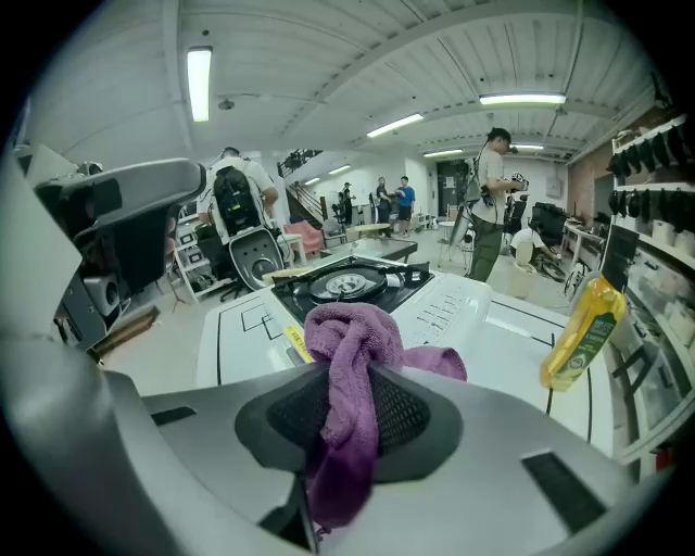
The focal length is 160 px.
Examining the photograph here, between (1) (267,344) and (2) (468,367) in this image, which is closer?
(2) (468,367)

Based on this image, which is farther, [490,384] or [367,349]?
[490,384]

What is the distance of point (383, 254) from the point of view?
1.13 m

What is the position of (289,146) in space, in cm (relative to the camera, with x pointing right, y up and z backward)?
(-155.9, 341.5, -332.0)

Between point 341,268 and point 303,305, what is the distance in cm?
12.6

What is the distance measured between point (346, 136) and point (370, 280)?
193.53 inches

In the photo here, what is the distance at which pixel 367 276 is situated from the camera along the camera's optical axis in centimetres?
29.4

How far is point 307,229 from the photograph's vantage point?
3.71 meters

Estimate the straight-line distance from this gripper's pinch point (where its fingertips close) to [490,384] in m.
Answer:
0.22

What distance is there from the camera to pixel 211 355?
26.1 cm

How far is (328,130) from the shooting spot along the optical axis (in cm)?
300.0

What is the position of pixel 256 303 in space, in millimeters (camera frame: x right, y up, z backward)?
(-270, -64, -431)

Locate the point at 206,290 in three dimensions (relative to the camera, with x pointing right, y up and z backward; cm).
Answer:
(-257.9, -16.9, -238.4)

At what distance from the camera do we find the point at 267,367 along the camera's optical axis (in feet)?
0.77

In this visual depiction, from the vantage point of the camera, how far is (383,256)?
3.590 feet

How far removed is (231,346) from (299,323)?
0.21m

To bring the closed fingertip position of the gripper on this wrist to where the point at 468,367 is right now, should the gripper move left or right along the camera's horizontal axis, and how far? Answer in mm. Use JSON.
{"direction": "right", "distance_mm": 175}

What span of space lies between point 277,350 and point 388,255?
0.98 m

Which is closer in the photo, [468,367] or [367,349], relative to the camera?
[367,349]

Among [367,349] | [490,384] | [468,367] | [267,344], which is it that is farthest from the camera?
[267,344]

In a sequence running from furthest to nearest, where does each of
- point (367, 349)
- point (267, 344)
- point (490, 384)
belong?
1. point (267, 344)
2. point (490, 384)
3. point (367, 349)

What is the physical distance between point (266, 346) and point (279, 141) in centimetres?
461.9

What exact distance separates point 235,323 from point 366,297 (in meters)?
0.34

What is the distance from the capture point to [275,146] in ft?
10.20

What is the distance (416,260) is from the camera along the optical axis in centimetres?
284.4

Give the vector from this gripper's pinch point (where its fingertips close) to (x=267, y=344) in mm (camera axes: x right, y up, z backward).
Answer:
(-152, -69, -176)
